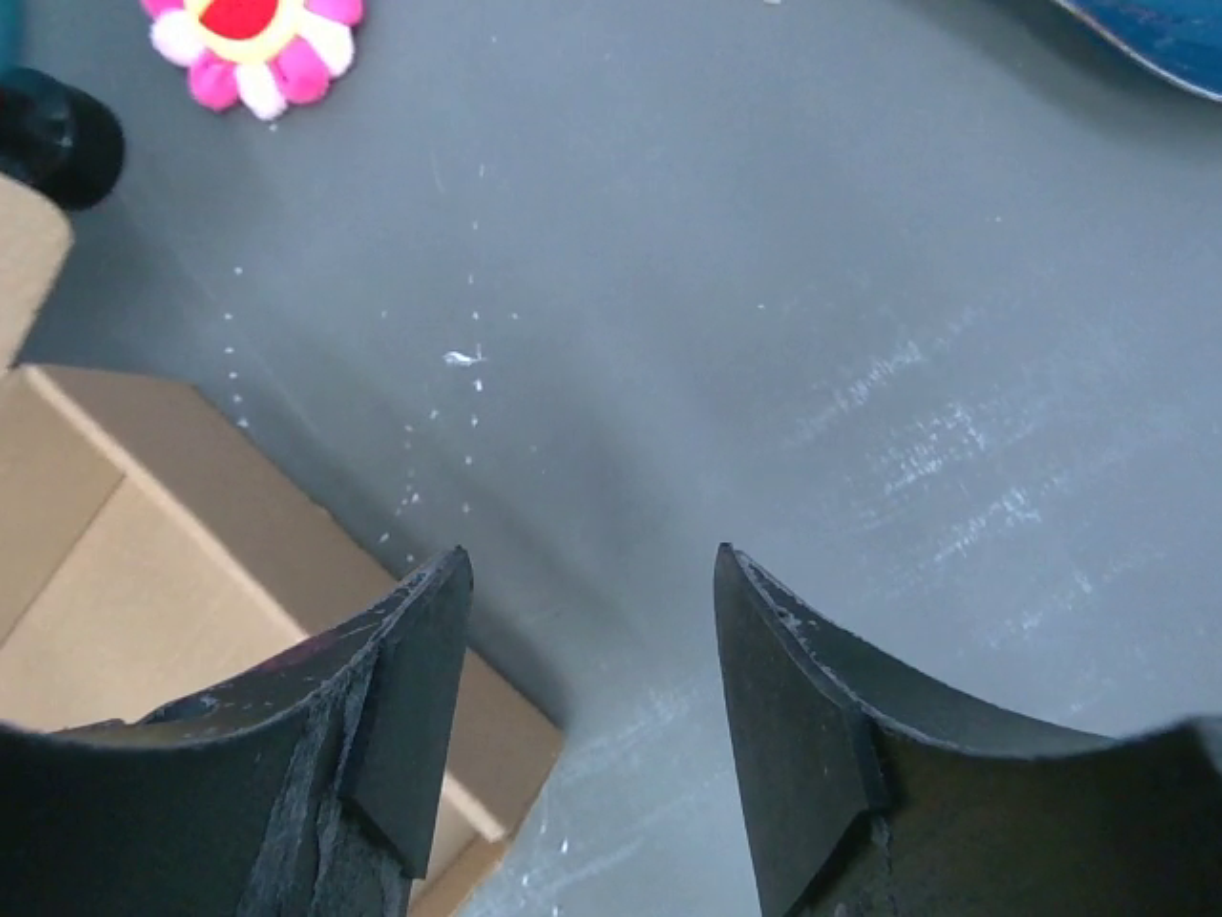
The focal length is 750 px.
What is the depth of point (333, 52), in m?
0.239
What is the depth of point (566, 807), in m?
0.244
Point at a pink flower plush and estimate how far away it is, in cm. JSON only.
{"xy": [270, 56], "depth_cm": 23.9}
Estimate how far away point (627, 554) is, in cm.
23.9
